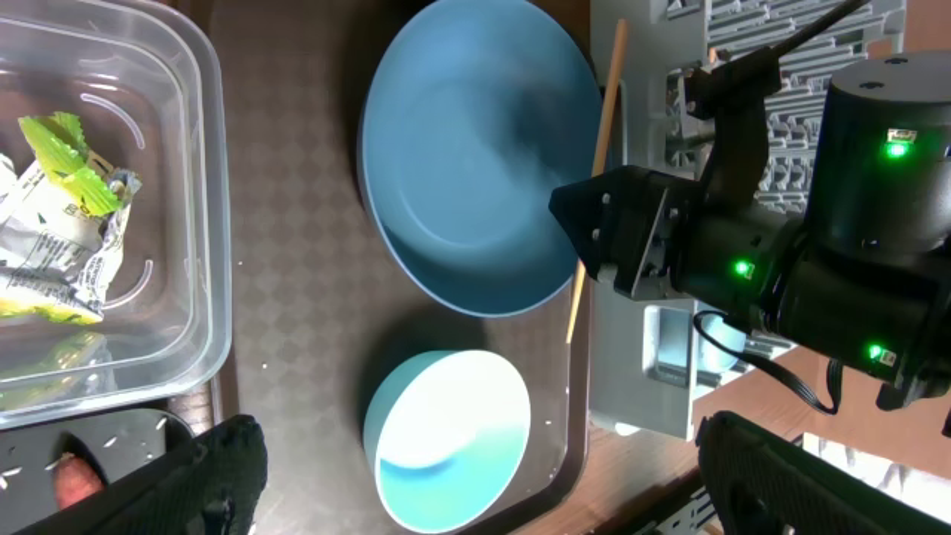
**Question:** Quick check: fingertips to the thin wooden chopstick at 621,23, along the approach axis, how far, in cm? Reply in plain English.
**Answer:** Moving straight along its axis, the tool tip reaches the level of the thin wooden chopstick at 621,23 after 32.4 centimetres.

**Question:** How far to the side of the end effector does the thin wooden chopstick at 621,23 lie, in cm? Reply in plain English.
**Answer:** The sideways correction needed to align the end effector with the thin wooden chopstick at 621,23 is 10.4 centimetres right.

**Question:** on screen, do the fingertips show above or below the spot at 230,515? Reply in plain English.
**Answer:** The fingertips appear above the spot at 230,515 in the picture.

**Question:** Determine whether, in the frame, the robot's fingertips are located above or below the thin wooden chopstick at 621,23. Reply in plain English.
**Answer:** The robot's fingertips appear below the thin wooden chopstick at 621,23 in the frame.

